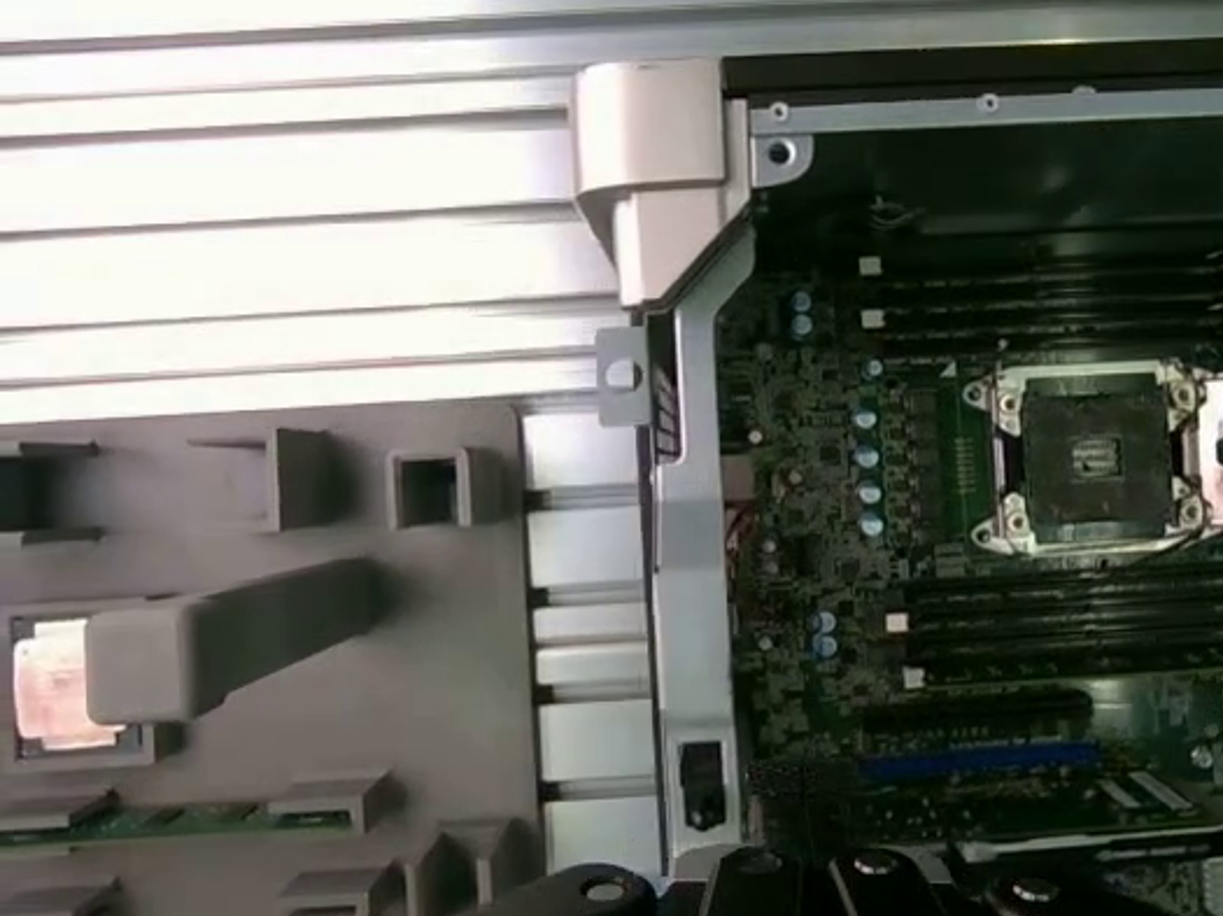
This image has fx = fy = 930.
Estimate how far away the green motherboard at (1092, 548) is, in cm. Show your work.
Real size ≈ 22.9 cm
Edges: (1092, 238), (1092, 863)
Size in pixels = 863 - 238 = 625 px
Depth = focal length × real size / size in pixels = 930 × 22.9 / 625 = 34.1 cm
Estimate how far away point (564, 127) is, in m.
0.386
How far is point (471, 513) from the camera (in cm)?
33.6
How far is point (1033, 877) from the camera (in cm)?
10.9
